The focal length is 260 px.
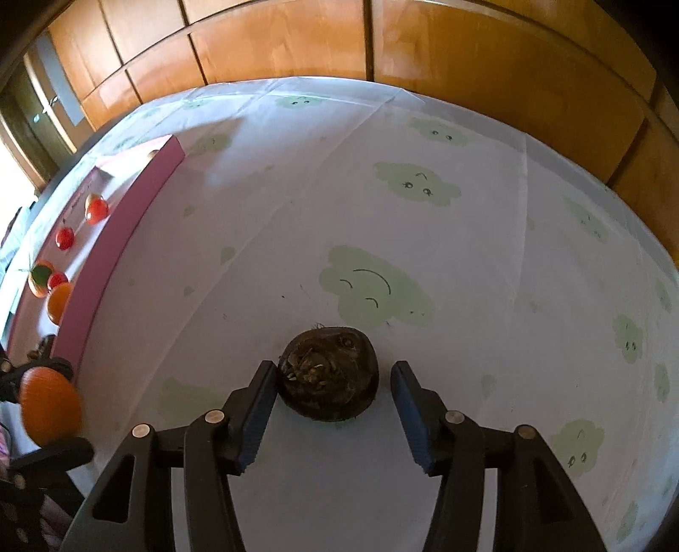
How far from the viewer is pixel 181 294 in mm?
147

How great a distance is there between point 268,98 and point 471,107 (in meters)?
0.267

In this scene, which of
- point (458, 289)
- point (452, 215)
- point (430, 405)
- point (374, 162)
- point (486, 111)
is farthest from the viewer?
point (486, 111)

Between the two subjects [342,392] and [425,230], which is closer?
[342,392]

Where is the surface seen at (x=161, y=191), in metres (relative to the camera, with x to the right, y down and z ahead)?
(-0.165, -0.100, 0.194)

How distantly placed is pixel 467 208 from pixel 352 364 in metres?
0.141

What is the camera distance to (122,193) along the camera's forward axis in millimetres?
205

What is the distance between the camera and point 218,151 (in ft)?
0.691

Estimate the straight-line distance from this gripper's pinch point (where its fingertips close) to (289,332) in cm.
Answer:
3.1

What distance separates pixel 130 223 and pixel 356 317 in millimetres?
203

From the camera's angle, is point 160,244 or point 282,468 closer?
point 282,468

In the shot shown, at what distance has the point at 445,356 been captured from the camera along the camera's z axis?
12.5 centimetres

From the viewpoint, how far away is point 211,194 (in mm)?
183

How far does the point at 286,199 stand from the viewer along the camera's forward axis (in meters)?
0.174

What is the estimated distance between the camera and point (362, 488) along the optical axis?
0.326ft

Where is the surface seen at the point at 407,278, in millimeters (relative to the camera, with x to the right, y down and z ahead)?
(42, -10, 144)

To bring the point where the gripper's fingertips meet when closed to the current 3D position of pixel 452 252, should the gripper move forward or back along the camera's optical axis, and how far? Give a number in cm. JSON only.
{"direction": "forward", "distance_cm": 2.1}

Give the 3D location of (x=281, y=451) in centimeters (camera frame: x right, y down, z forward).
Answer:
(-2.6, 7.5, 10.9)

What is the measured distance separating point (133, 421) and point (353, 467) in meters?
0.134

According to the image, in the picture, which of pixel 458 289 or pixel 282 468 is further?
pixel 458 289

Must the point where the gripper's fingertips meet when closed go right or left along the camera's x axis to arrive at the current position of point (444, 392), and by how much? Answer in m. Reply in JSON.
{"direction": "right", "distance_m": 0.055}

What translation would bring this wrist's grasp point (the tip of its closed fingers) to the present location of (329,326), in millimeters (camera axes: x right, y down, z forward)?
(-4, -21, 6)

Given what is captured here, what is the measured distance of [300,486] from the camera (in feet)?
0.331

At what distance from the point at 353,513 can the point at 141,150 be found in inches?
14.52

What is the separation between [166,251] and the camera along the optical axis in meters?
0.162

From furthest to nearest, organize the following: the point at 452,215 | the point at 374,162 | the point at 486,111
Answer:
1. the point at 486,111
2. the point at 374,162
3. the point at 452,215

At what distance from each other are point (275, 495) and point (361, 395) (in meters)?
0.070
